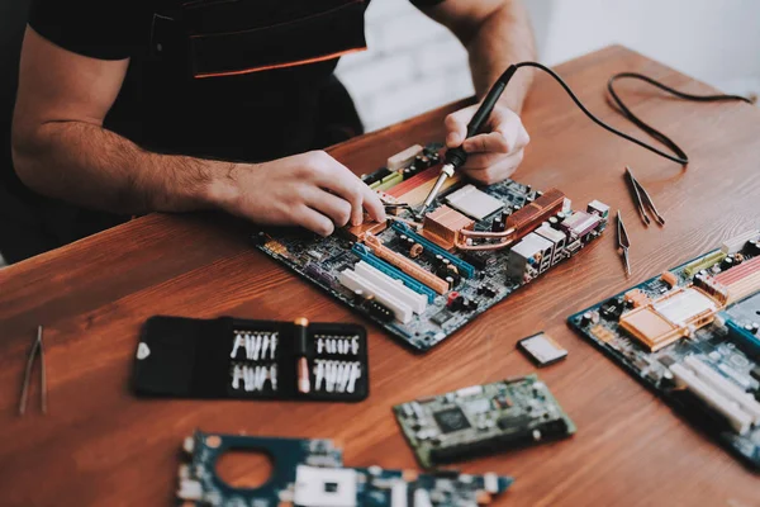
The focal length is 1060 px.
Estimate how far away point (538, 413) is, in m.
0.84
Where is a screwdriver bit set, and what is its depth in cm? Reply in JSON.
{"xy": [252, 359], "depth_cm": 86.7}
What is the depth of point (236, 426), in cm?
82.5
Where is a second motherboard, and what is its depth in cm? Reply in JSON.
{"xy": [437, 249], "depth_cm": 97.3}
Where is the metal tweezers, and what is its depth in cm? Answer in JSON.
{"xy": [28, 374], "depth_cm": 86.1}
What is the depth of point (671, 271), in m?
0.97
